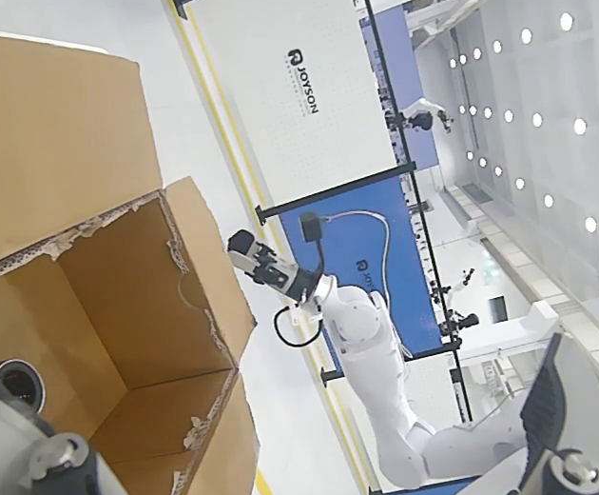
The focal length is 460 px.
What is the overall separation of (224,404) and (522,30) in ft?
27.35

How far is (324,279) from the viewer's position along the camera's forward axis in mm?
776

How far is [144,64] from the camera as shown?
7.779ft

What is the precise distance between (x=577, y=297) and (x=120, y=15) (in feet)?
23.10

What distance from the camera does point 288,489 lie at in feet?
8.04

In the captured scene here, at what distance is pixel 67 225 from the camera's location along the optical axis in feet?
1.09

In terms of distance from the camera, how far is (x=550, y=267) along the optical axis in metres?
7.23

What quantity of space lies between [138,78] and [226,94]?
2.82m

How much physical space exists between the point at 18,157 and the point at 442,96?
341.31 inches

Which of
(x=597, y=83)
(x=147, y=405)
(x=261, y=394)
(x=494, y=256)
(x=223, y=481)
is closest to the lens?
(x=223, y=481)

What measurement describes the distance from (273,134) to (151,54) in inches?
36.01

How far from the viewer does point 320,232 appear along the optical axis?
0.74m

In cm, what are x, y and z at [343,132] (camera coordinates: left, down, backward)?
(-28.9, -73.4, -308.3)

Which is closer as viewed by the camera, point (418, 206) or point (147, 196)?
point (147, 196)

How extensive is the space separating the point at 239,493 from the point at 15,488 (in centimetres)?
45.6

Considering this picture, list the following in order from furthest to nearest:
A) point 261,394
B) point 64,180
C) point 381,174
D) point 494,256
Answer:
point 494,256 → point 381,174 → point 261,394 → point 64,180

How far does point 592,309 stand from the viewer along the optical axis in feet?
21.00

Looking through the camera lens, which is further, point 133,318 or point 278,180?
point 278,180

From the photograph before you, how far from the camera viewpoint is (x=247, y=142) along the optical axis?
3226 mm

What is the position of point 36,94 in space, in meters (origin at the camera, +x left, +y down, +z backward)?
(0.165, -0.095, -0.309)

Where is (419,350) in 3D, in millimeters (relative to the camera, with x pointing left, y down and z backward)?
(-976, 829, -3583)

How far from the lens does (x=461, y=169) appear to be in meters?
8.35
